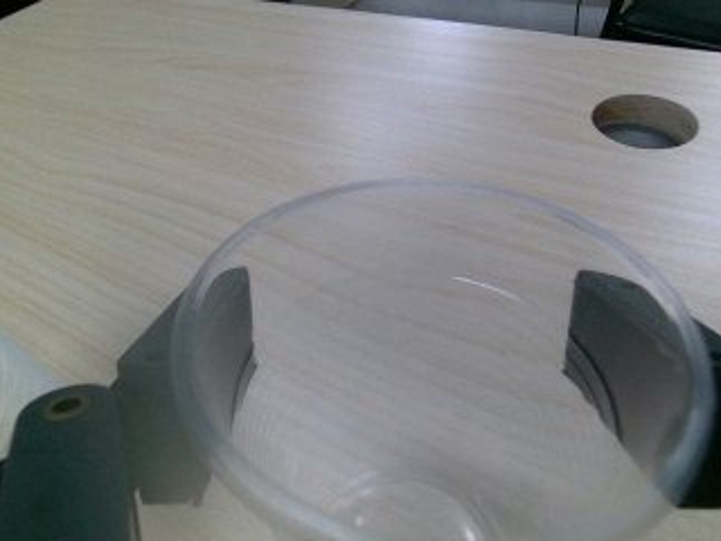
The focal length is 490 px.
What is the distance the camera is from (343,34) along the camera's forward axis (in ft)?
1.14

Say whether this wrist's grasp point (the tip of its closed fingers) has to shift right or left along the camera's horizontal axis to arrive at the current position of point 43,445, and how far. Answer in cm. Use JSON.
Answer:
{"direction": "left", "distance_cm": 4.8}

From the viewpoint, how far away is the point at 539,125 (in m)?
0.25

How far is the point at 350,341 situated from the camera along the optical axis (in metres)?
0.16

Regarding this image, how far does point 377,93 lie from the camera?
0.29m

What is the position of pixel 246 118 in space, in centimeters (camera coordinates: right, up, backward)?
(-6.7, 9.0, -28.8)

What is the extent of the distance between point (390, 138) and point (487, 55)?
10.2 cm

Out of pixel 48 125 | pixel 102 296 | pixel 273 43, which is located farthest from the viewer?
pixel 273 43

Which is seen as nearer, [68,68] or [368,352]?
[368,352]

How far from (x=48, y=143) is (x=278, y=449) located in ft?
0.86

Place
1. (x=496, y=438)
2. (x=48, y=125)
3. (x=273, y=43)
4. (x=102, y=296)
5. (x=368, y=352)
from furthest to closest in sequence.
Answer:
(x=273, y=43) → (x=48, y=125) → (x=102, y=296) → (x=368, y=352) → (x=496, y=438)

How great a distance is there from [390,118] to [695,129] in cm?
15.3

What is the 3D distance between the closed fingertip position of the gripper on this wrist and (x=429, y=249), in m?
0.04

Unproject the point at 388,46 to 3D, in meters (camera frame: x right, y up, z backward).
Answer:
(0.019, 0.150, -0.327)

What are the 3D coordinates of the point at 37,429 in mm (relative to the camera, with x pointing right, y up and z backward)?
(-40, -20, -61)

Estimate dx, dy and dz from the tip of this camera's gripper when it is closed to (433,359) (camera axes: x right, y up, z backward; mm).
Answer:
(14, -21, -48)

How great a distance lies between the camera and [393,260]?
146 millimetres

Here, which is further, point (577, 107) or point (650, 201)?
point (577, 107)

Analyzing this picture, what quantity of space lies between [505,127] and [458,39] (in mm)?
105

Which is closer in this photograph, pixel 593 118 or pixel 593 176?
pixel 593 176

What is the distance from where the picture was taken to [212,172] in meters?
0.26

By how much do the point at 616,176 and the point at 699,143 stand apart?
4.9cm

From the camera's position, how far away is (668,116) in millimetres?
256

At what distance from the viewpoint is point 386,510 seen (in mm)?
120

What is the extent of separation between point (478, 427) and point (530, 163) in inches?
5.53

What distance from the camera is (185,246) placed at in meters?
0.22

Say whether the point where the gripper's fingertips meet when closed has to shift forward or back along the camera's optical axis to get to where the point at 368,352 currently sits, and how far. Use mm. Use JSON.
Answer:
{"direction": "forward", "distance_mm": 51}
